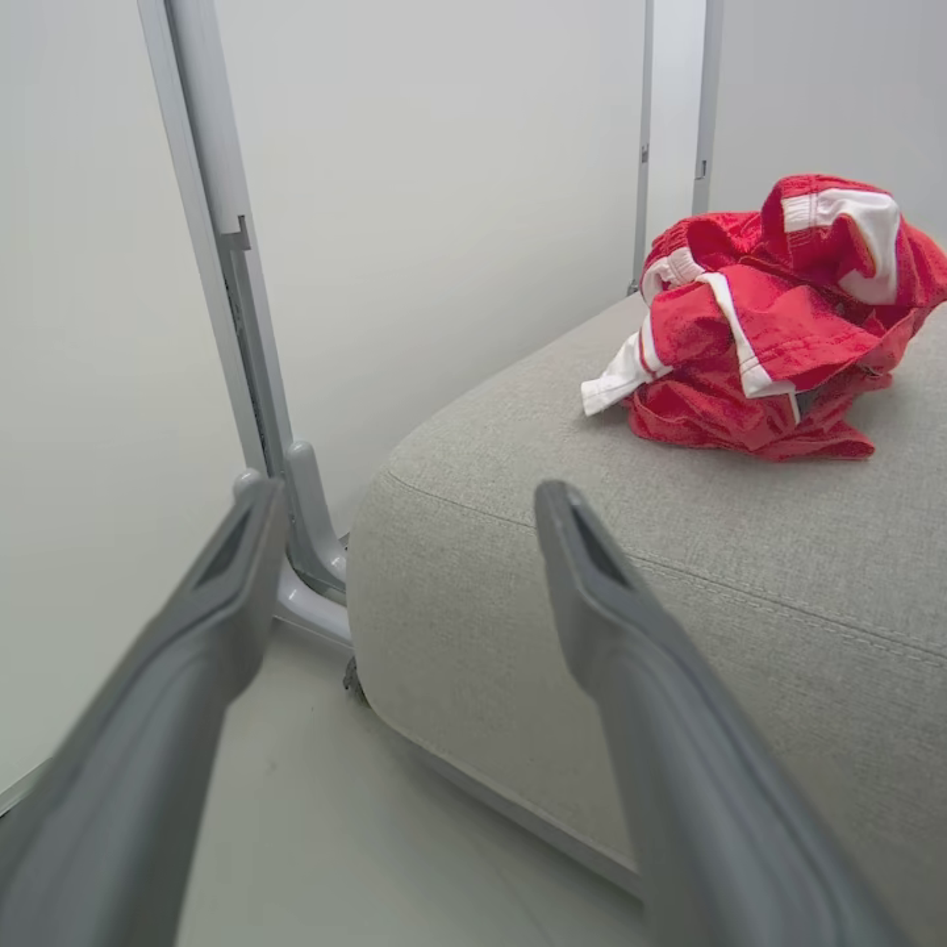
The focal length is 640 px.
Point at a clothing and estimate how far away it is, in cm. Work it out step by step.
Location: (767, 328)
Edge pixels: (717, 448), (850, 181)
Apparent span = √((850 - 717)² + (448 - 181)²) = 298 px
Real span ≈ 16.0 cm
Depth = focal length × real span / apparent span = 640 × 16.0 / 298 = 34.4 cm
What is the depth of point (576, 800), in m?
0.415
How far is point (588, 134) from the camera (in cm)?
118.2
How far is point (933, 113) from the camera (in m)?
0.944
